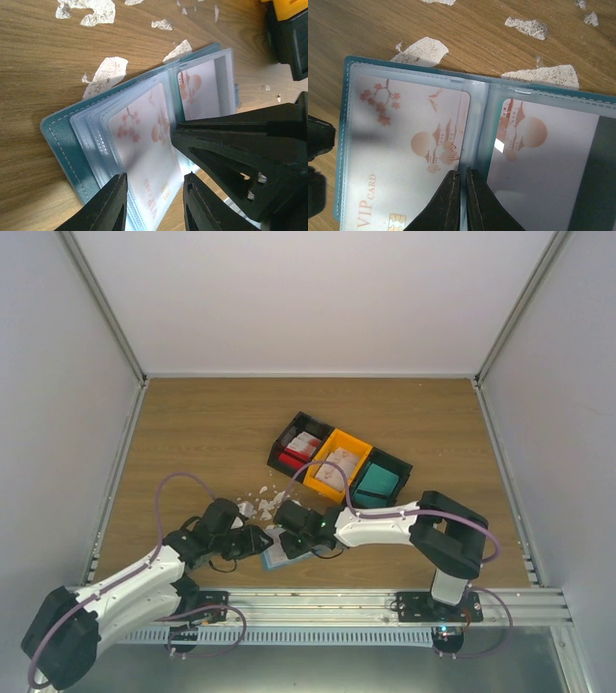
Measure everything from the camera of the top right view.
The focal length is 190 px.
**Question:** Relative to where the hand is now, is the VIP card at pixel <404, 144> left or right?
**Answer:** To center on the VIP card at pixel <404, 144>, the arm must translate left.

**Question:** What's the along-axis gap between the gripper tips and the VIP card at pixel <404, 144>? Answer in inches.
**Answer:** The forward offset of the VIP card at pixel <404, 144> from the gripper's fingertips along the gripper's pointing direction is 0.3 in.

